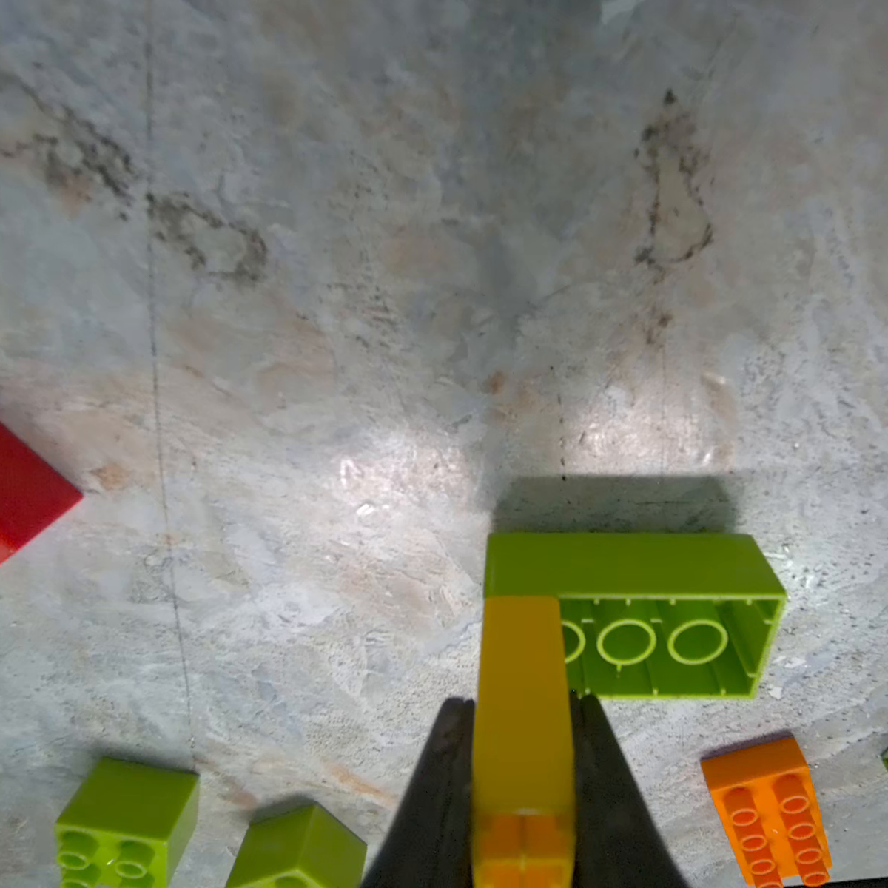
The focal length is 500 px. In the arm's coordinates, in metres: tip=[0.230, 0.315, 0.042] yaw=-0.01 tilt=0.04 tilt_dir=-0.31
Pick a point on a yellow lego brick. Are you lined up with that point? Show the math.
Yellow lego brick: at (522, 769)
Where the gripper would land: (509, 568)
Error right in the image ≈ 0.000 m
Error up in the image ≈ 0.017 m (measured parallel to the ground, though from here the point appears below the landing spot)
Image right, in the arm's axes = (cos(yaw), sin(yaw)) = (cos(-0.01), sin(-0.01)) = (1.000, -0.010)
Image up, in the arm's axes = (-sin(yaw), cos(yaw)) = (0.010, 1.000)
Move = error right × image right + error up × image up = 0.000 × (1.000, -0.010) + 0.017 × (0.010, 1.000) = (0.000, 0.017) m
New position = tip + move = (0.230, 0.315) + (0.000, 0.017) = (0.230, 0.332) m
Distance to move = √(0.000² + 0.017²) = 0.017 m
Lined up (within 0.02 m)? 0.017 < 0.02, so yes
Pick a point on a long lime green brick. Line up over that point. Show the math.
Long lime green brick: at (670, 602)
Where the gripper would land: (509, 568)
Error right in the image ≈ 0.035 m
Error up in the image ≈ 0.006 m (measured parallel to the ground, though from here the point appears below the landing spot)
Image right, in the arm's axes = (cos(yaw), sin(yaw)) = (cos(-0.01), sin(-0.01)) = (1.000, -0.010)
Image up, in the arm's axes = (-sin(yaw), cos(yaw)) = (0.010, 1.000)
Move = error right × image right + error up × image up = 0.035 × (1.000, -0.010) + 0.006 × (0.010, 1.000) = (0.035, 0.006) m
New position = tip + move = (0.230, 0.315) + (0.035, 0.006) = (0.265, 0.321) m
Distance to move = √(0.035² + 0.006²) = 0.036 m
Lined up to begin with (within 0.02 m)? 0.036 ≥ 0.02, so no
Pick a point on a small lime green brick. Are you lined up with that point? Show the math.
Small lime green brick: at (300, 849)
Where the gripper would land: (509, 568)
Error right in the image ≈ -0.070 m
Error up in the image ≈ -0.102 m
Image right, in the arm's axes = (cos(yaw), sin(yaw)) = (cos(-0.01), sin(-0.01)) = (1.000, -0.010)
Image up, in the arm's axes = (-sin(yaw), cos(yaw)) = (0.010, 1.000)
Move = error right × image right + error up × image up = -0.070 × (1.000, -0.010) + (-0.102) × (0.010, 1.000) = (-0.071, -0.101) m
New position = tip + move = (0.230, 0.315) + (-0.071, -0.101) = (0.159, 0.214) m
Distance to move = √((-0.071)² + (-0.101)²) = 0.123 m
Lined up (within 0.02 m)? 0.123 ≥ 0.02, so no
